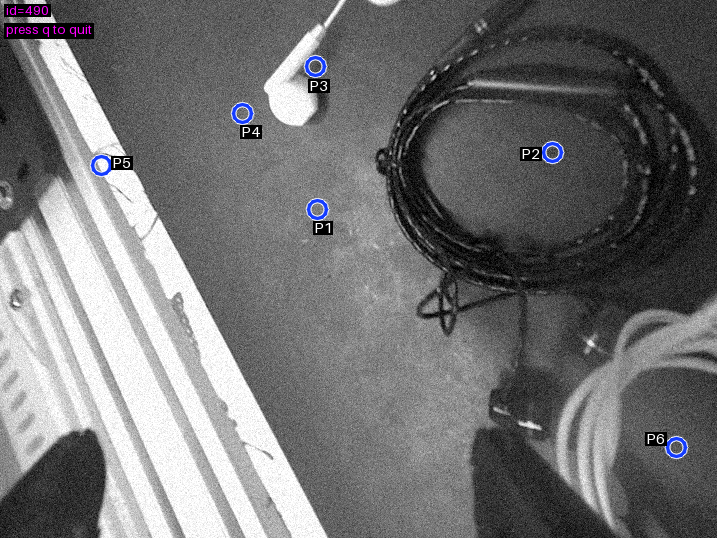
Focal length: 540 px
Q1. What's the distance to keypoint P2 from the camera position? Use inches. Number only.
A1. 6.1

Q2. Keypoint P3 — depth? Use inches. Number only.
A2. 7.0

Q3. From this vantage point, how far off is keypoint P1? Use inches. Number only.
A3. 7.3

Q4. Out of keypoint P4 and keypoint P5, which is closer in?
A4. keypoint P4

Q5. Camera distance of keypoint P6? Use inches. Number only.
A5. 6.1

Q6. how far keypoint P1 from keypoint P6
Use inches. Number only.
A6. 4.4

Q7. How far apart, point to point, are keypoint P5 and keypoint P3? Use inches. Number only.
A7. 4.6

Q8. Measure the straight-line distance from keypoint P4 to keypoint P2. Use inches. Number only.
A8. 4.2

